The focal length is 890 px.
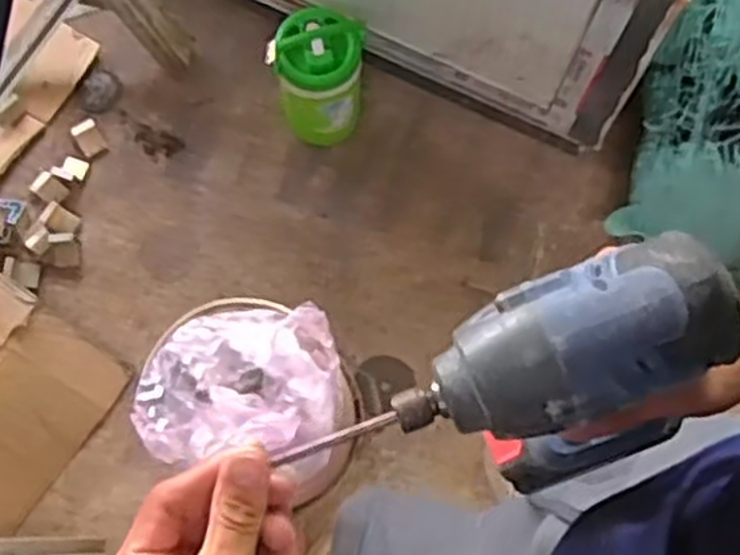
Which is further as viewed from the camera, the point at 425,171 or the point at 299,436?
the point at 425,171

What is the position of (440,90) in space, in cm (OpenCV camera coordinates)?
(12.1, -32.2, 153.7)

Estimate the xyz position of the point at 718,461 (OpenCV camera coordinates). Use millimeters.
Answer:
(204, 108, 525)

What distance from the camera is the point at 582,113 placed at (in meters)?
1.39

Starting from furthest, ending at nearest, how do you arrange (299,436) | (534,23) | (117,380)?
(117,380) → (534,23) → (299,436)

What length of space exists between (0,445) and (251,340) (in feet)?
1.77

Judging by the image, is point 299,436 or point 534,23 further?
point 534,23

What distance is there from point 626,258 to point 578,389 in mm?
61

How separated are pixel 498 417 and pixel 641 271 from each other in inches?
3.26

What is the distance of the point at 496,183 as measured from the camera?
1509 mm

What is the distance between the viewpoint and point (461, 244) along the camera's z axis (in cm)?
149.4

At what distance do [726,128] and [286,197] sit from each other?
0.71m

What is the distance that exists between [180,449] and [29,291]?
0.50 m

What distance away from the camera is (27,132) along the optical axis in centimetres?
153.4

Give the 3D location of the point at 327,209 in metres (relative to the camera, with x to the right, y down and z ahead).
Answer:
(-0.073, -0.118, 1.531)

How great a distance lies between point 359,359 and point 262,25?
624mm

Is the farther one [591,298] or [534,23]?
[534,23]

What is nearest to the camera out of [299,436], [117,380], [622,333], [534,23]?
[622,333]

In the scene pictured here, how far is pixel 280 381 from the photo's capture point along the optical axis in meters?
1.09

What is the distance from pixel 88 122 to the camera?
1.54 meters

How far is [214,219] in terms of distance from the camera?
59.56 inches

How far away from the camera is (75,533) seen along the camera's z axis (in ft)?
4.58

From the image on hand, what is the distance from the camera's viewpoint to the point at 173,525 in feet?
1.25
